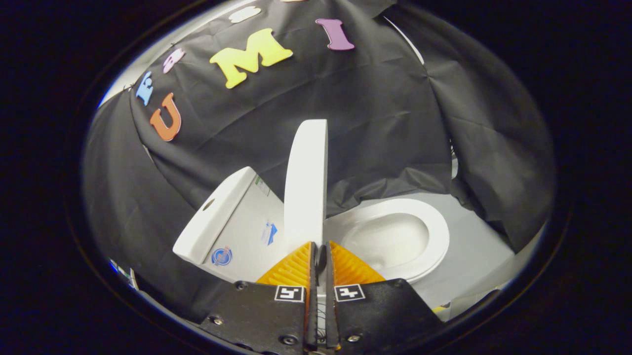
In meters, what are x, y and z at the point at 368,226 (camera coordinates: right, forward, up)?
(0.165, 0.509, -0.184)

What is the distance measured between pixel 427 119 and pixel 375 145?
41.0 centimetres

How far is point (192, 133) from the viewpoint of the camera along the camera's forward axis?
730 mm

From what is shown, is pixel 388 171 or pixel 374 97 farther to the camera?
pixel 388 171

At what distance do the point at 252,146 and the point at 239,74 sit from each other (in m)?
0.519

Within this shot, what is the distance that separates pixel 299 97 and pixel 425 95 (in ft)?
2.373

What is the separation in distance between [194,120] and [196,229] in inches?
34.48

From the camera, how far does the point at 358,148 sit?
0.976 m

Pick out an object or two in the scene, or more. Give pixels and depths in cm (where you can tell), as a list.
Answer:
- white floor [479,251]
- black cloth wall [375,128]: 89.8 cm
- bowl [385,241]: 51.3 cm
- seat ring [439,231]
- toilet lid [307,187]

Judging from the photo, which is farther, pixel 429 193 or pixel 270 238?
pixel 429 193

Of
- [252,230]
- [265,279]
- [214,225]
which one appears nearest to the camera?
[265,279]

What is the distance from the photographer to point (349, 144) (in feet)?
3.130

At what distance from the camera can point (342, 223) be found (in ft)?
1.735

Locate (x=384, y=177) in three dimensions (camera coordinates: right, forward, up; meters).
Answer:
(0.472, 1.104, 0.018)

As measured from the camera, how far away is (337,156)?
1000 millimetres

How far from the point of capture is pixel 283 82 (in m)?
0.661

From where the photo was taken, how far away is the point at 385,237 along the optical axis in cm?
51.2

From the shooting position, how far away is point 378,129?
90.3 centimetres
